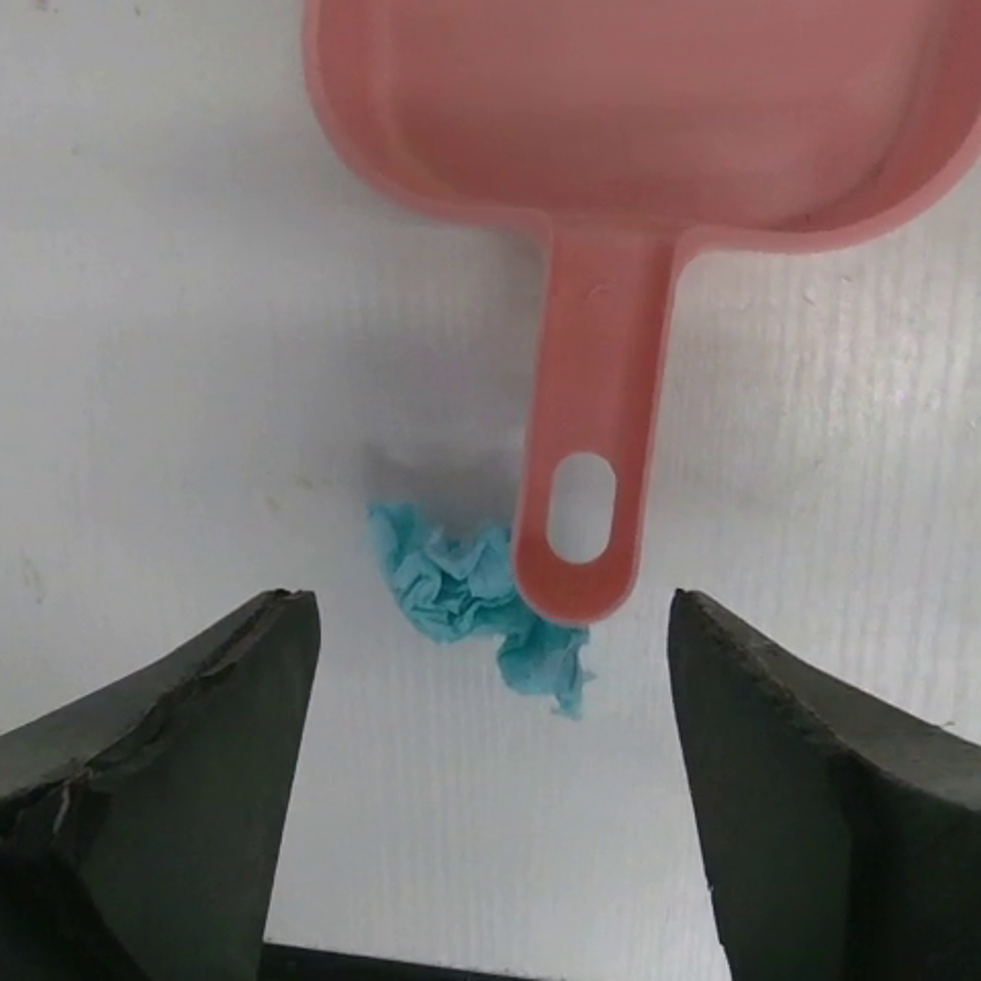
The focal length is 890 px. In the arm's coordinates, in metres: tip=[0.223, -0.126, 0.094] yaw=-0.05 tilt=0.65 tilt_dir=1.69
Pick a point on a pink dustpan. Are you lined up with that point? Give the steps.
Pink dustpan: at (655, 131)
Going straight down, the gripper lands at: (522, 569)
Error right in the image ~ 0.025 m
Error up in the image ~ 0.091 m
Image right, in the arm's axes = (cos(yaw), sin(yaw)) = (cos(-0.05), sin(-0.05)) = (0.999, -0.050)
Image up, in the arm's axes = (-sin(yaw), cos(yaw)) = (0.050, 0.999)
Move = error right * image right + error up * image up = 0.025 * (0.999, -0.050) + 0.091 * (0.050, 0.999) = (0.030, 0.090) m
New position = tip + move = (0.223, -0.126) + (0.030, 0.090) = (0.253, -0.036) m
Length of the move = sqrt(0.030**2 + 0.090**2) = 0.095 m
Lined up (within 0.02 m)? 0.095 >= 0.02, so no
